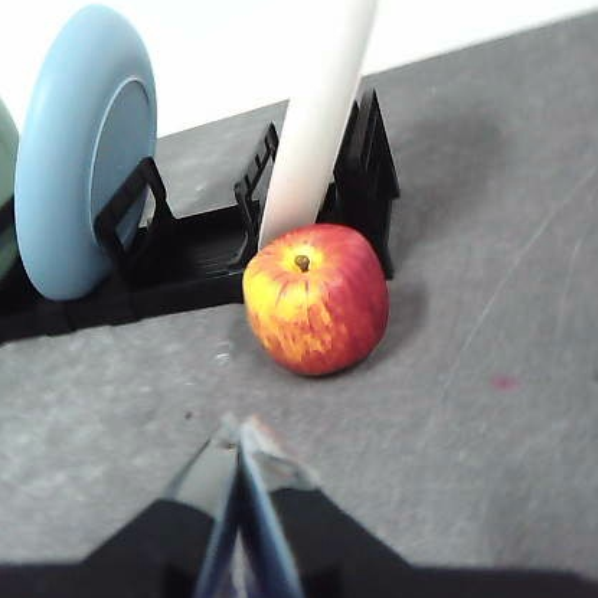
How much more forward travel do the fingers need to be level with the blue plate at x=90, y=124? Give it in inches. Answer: 10.6 in.
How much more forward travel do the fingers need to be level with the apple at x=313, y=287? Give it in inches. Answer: 6.5 in.
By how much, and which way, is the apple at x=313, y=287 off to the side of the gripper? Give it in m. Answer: Right 0.034 m.
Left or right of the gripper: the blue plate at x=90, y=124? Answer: Left.
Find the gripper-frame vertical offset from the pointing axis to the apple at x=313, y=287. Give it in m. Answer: Down 0.023 m.
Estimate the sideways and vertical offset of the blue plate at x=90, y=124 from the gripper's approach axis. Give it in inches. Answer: Left 3.3 in and up 1.5 in.
